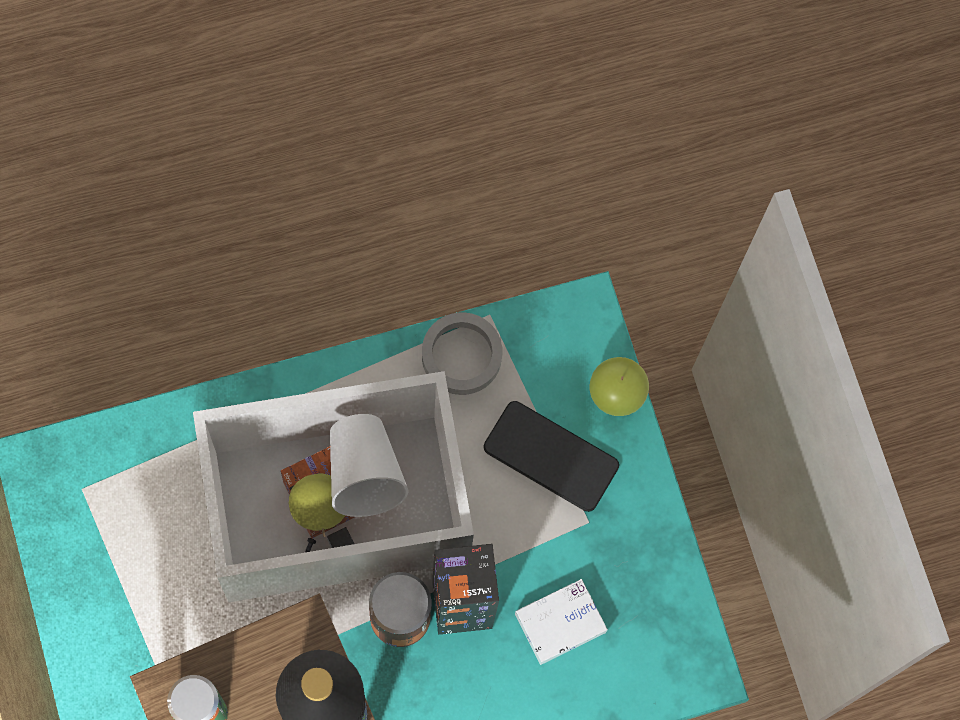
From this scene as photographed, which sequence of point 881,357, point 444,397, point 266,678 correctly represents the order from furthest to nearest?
point 881,357, point 444,397, point 266,678

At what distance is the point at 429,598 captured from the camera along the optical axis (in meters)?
2.587

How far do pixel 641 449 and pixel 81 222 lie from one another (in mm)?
1226

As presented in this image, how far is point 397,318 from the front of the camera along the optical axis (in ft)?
11.634

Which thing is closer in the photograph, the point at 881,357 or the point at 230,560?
the point at 230,560

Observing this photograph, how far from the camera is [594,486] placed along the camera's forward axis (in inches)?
107.61

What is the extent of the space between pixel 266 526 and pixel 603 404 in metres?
0.444

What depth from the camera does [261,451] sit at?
8.978 feet

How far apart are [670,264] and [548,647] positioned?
42.57 inches

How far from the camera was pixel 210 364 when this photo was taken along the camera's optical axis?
3.515m

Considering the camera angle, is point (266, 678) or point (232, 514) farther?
point (232, 514)

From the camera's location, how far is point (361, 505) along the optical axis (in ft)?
8.536

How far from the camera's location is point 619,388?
2.709 metres

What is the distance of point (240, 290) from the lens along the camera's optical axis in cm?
355.0

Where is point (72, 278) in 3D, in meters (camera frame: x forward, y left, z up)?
(3.546, 0.659, 0.132)

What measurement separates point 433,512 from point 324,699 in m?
0.626

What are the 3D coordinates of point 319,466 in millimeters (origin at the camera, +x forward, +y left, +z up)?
(2664, 195, -129)
